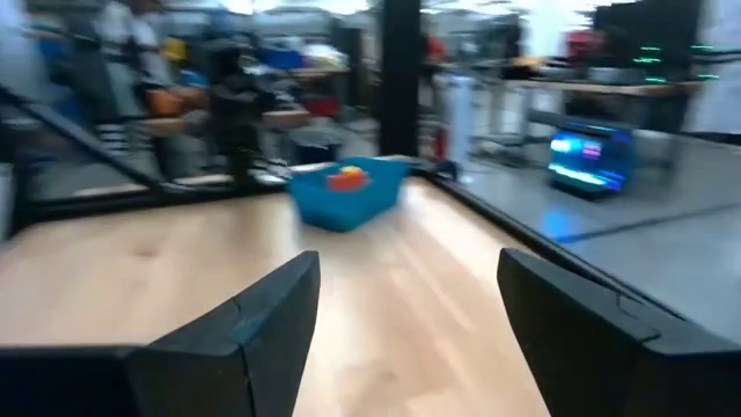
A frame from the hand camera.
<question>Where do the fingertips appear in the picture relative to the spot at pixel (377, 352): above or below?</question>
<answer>above</answer>
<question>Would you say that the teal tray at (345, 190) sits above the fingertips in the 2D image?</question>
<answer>yes</answer>
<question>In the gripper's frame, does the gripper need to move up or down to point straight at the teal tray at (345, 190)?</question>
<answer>down</answer>
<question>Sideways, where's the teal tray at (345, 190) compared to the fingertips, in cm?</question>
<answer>4.6 cm left</answer>
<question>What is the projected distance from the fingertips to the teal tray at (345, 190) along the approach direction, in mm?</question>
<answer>approximately 420 mm</answer>
